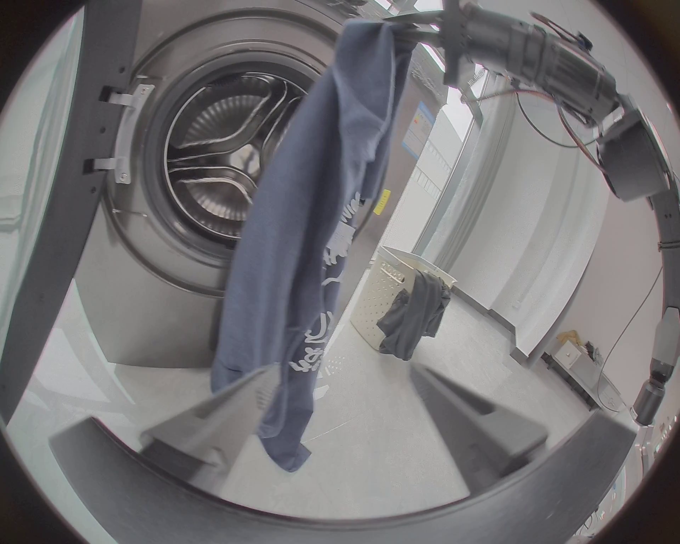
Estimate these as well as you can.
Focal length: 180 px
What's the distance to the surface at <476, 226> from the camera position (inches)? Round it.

75 inches

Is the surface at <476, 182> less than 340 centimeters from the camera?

yes

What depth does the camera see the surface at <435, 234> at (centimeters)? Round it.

173 centimeters

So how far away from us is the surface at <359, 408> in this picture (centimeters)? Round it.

43 centimeters

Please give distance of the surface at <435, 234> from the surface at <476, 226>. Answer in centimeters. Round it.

73 centimeters

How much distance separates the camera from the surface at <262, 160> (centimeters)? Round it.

44 centimeters

